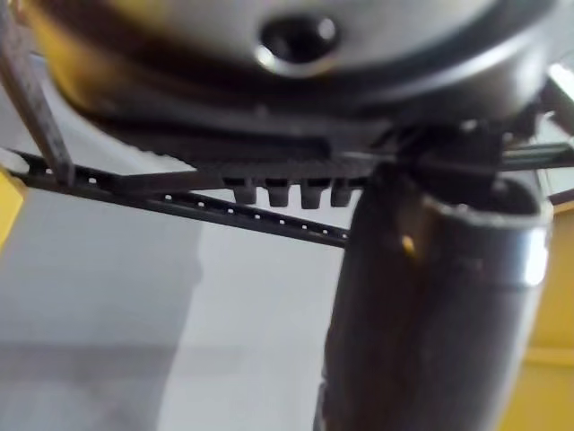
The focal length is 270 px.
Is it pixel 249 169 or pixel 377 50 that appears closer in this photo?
pixel 377 50

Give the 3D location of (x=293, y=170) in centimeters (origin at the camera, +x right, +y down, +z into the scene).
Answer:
(-0.1, -1.5, 6.9)

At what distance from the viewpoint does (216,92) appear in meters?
0.046

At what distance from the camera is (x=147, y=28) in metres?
0.040

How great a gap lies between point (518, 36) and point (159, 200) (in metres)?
0.545

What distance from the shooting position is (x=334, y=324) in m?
0.063

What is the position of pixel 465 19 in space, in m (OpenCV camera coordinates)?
(0.025, -0.031, 0.040)

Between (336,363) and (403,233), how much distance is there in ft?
0.109

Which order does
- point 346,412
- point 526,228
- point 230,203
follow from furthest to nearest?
1. point 230,203
2. point 346,412
3. point 526,228

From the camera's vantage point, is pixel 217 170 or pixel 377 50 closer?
pixel 377 50

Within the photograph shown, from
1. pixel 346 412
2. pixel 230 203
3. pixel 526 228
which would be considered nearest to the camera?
pixel 526 228

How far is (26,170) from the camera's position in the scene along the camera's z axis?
1.356 feet

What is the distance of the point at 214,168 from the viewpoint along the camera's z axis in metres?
0.069

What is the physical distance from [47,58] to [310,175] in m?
0.056

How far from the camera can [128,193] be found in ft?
1.540

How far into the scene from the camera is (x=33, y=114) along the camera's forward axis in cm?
29.5

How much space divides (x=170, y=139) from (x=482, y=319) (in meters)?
0.065

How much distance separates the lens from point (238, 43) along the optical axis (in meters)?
0.042

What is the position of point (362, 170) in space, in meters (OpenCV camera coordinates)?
(0.015, -0.014, 0.064)

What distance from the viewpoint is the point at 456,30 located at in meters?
0.041

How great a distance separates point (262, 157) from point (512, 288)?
0.170 ft

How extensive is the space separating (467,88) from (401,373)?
51 mm

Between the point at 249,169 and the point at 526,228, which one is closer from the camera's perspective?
the point at 526,228
